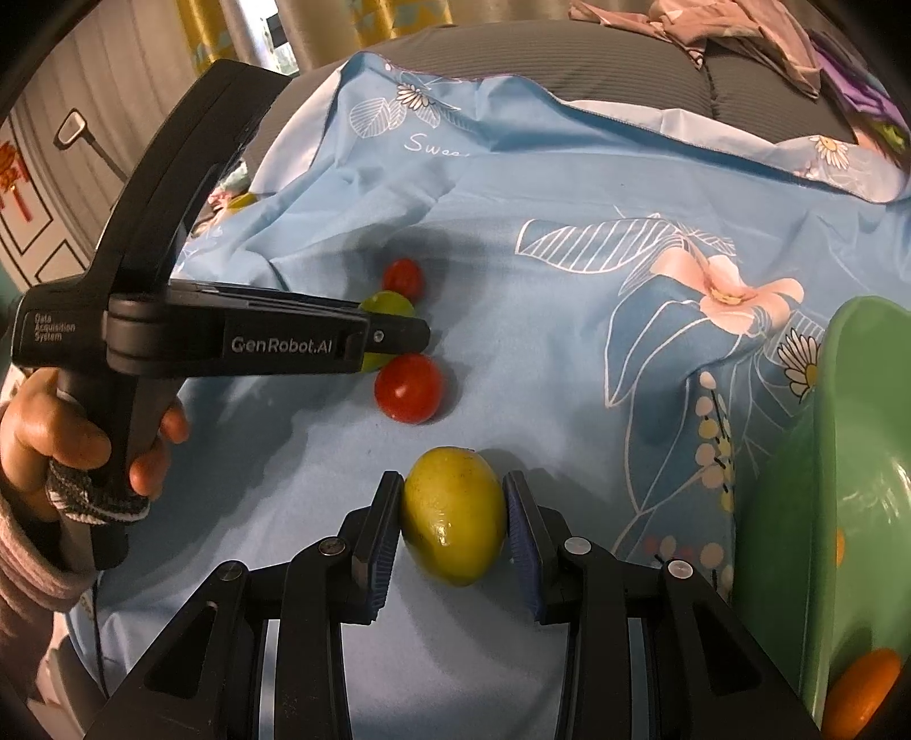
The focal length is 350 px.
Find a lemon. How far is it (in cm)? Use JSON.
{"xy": [454, 504], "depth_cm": 9.8}
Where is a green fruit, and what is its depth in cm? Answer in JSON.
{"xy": [384, 301], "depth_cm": 17.8}
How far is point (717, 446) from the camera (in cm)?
9.1
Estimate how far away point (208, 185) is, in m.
0.067
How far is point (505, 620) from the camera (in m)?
0.104
